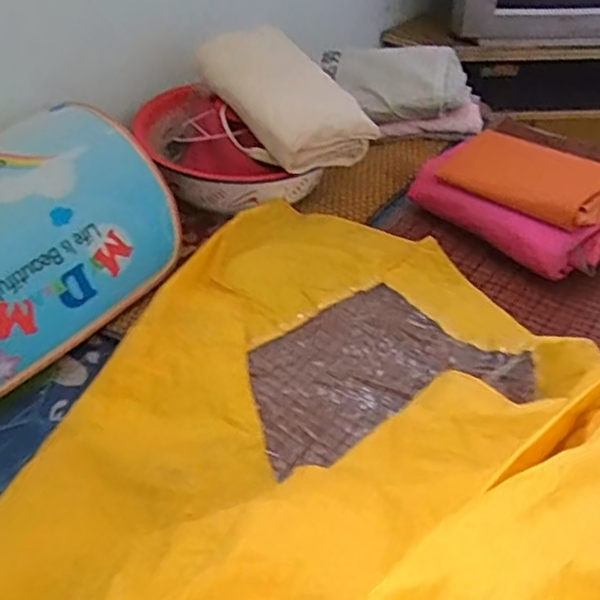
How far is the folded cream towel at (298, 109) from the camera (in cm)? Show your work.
Edges: (230, 32), (340, 166)
Real span ≈ 30.2 cm
Span in pixels = √((340 − 230)² + (166 − 32)²) = 173 px
Focal length ≈ 640 px
Depth = focal length × real span ÷ span in pixels = 640 × 30.2 ÷ 173 = 111.7 cm
